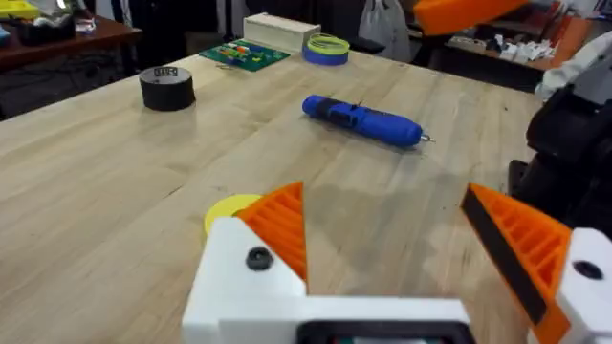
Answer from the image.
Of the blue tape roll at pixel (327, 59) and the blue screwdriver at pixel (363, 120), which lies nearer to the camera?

The blue screwdriver.

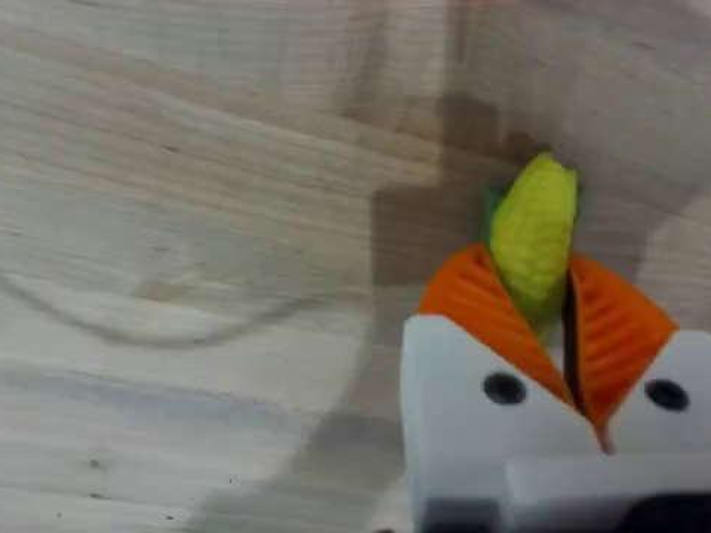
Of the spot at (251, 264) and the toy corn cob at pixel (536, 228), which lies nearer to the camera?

The toy corn cob at pixel (536, 228).

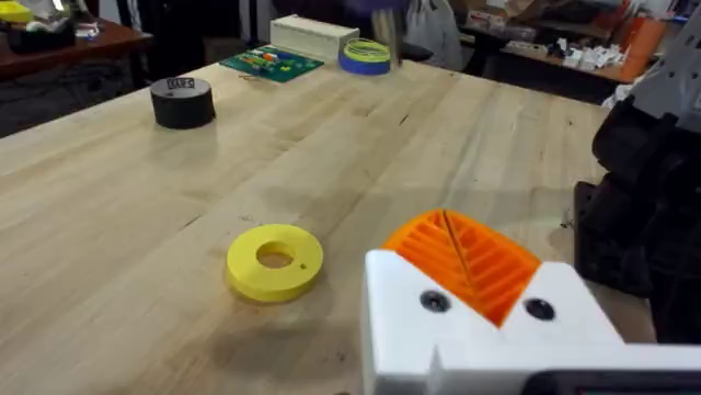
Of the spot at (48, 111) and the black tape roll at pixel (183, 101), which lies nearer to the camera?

The black tape roll at pixel (183, 101).

